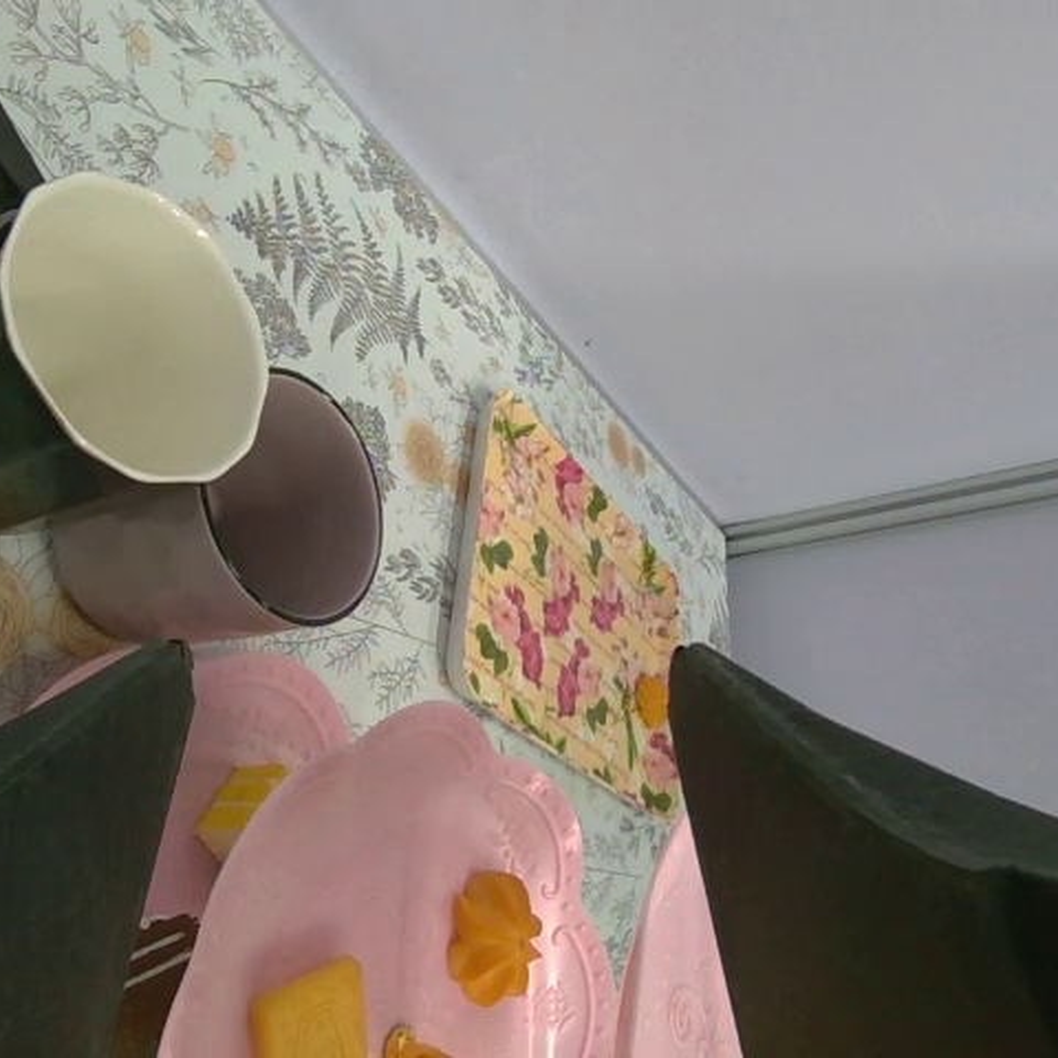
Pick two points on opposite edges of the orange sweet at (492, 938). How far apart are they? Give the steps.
Actual span ≈ 2.7 cm
Endpoints: (455, 934), (531, 944)
Span in pixels = √((531 − 455)² + (944 − 934)²) = 77 px
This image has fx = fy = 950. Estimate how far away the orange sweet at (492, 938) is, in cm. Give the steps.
Distance = focal length × actual span ÷ span in pixels = 950 × 2.7 ÷ 77 = 33.3 cm
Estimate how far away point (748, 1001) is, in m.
0.112
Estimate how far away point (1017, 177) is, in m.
0.595
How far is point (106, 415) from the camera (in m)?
0.289
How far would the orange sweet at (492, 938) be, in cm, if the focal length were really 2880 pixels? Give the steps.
Distance = focal length × actual span ÷ span in pixels = 2880 × 2.7 ÷ 77 = 101.0 cm
